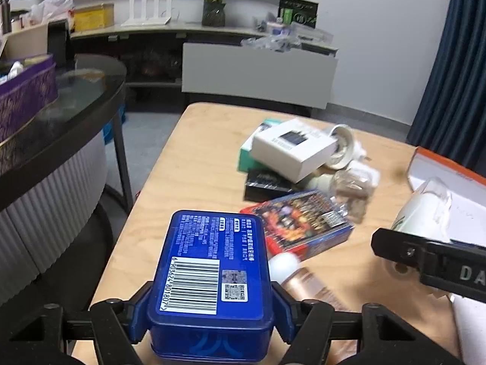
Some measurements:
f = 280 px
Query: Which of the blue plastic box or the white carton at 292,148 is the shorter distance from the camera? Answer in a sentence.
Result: The blue plastic box is closer to the camera.
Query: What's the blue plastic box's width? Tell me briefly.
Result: Probably around 54 mm.
